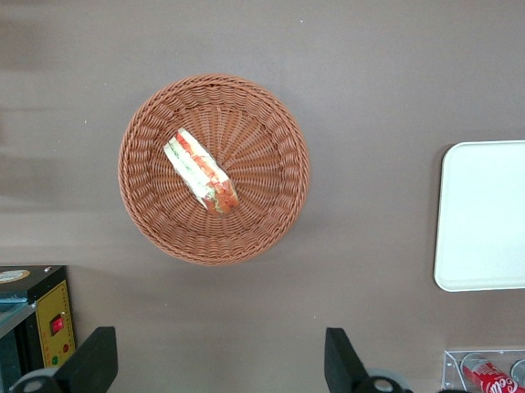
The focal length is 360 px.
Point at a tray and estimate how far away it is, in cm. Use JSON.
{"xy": [494, 216], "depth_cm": 61.6}
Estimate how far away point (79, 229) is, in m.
0.617
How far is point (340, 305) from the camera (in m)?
0.652
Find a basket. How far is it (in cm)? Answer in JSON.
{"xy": [152, 216], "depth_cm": 58.0}
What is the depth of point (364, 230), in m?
0.622
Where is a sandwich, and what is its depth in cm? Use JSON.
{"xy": [201, 170], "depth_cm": 49.4}
